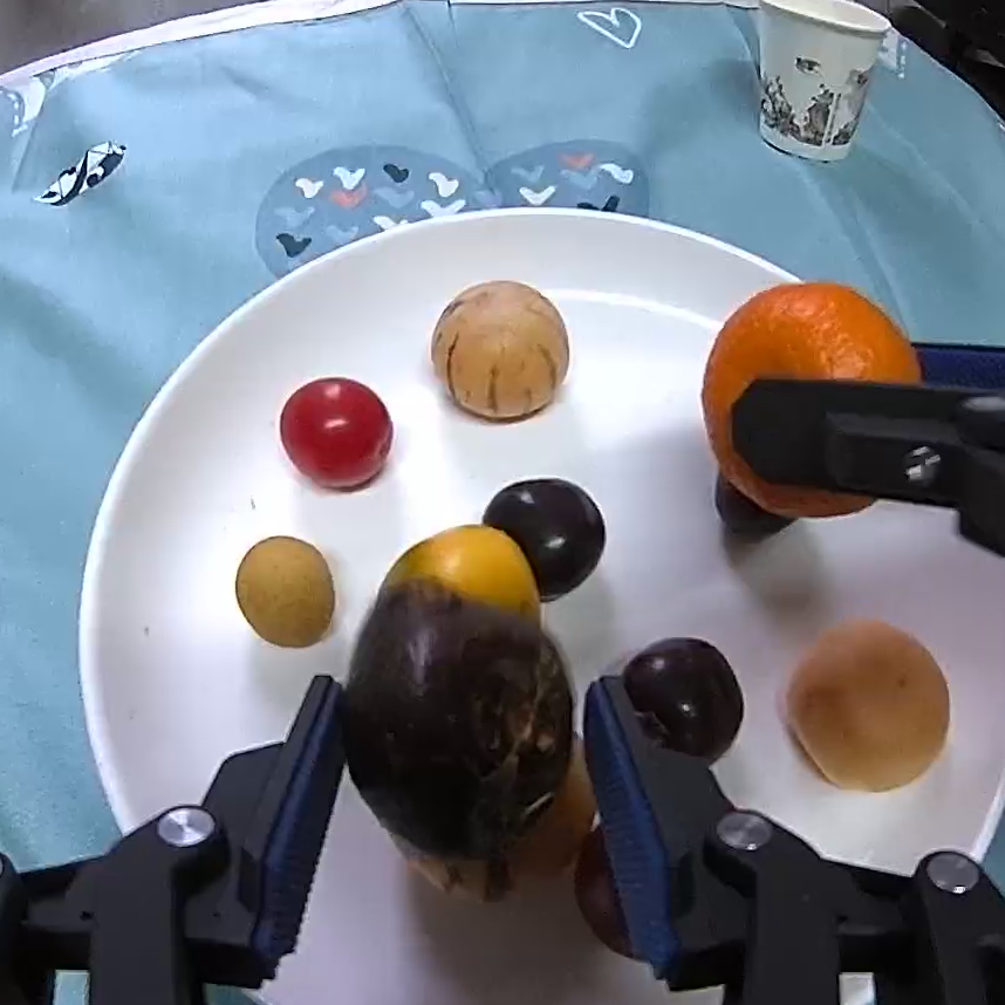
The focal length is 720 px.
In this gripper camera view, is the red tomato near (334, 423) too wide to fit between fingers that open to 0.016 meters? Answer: yes
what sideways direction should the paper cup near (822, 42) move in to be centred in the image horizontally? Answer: left
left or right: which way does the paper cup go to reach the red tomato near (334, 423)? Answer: left
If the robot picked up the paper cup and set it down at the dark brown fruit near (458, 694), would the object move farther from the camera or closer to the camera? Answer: closer
